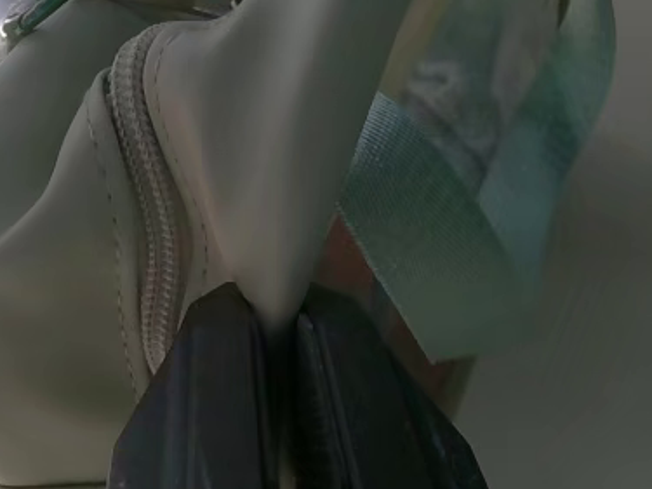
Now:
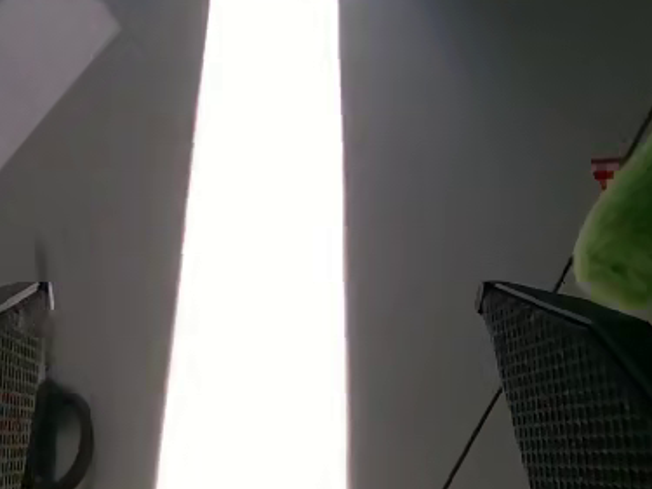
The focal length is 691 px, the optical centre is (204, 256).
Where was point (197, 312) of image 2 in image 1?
out of view
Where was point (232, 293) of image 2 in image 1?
out of view
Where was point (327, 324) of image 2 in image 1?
out of view
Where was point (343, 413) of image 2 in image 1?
out of view
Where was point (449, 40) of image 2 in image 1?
hidden
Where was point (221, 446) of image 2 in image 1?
out of view
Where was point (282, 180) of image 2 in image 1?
out of view
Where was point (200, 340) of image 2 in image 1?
out of view
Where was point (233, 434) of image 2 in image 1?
out of view
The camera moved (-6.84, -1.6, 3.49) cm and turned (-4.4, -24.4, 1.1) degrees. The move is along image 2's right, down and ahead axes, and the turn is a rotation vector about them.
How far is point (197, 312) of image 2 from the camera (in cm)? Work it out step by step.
In image 1: out of view, so can't triangulate
Estimated depth: about 33.8 cm
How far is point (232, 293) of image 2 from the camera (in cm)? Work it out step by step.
In image 1: out of view, so can't triangulate
Estimated depth: about 33.3 cm
